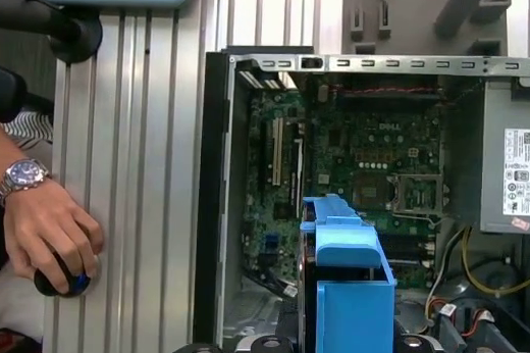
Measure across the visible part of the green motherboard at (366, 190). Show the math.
Actual span ~ 24.3 cm
Opposite edges: (249, 183), (443, 195)
Apparent span = sqrt((443 - 249)**2 + (195 - 183)**2) = 194 px
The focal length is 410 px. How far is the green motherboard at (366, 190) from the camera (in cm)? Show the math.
Depth = focal length * actual span / apparent span = 410 * 24.3 / 194 = 51.4 cm
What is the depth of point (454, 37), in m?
0.521
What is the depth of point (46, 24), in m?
0.517
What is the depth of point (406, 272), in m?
0.506
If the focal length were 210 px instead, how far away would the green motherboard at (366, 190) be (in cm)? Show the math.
Depth = focal length * actual span / apparent span = 210 * 24.3 / 194 = 26.3 cm
